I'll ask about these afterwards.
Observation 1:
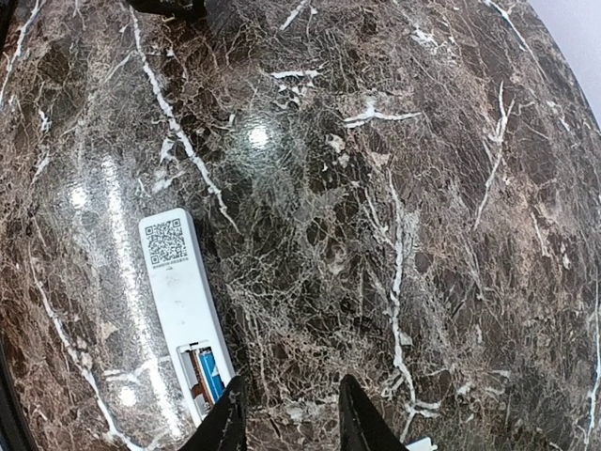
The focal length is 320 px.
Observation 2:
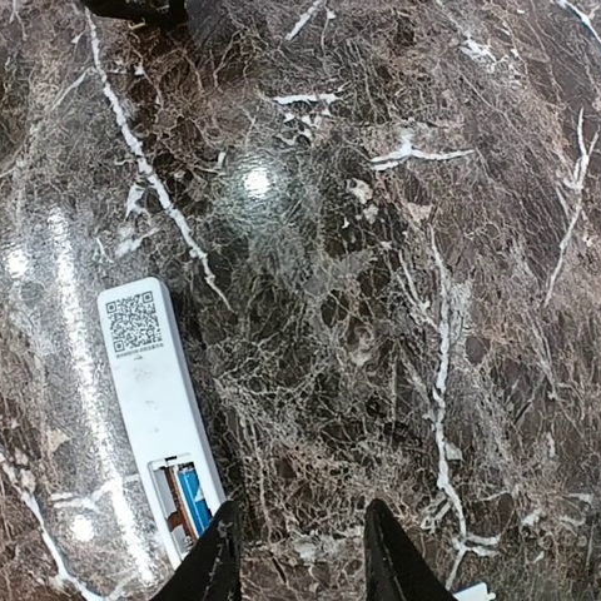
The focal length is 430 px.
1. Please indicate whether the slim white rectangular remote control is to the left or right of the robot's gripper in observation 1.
left
